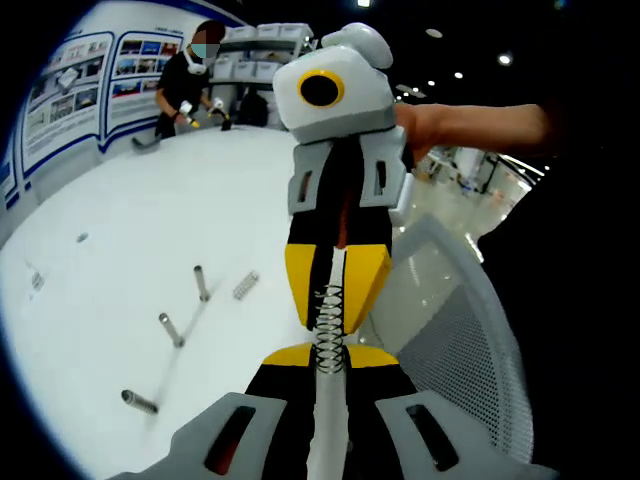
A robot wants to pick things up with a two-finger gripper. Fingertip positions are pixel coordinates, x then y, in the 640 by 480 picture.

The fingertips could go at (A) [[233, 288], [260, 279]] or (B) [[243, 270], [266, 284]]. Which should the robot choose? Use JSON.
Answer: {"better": "B", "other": "slips"}

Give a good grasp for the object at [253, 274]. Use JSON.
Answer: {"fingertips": [[238, 278], [256, 289]]}

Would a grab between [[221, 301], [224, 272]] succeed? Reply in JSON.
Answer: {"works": false, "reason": "misses"}

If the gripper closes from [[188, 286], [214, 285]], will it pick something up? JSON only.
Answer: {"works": true}

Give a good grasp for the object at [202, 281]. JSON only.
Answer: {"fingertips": [[186, 291], [216, 278]]}

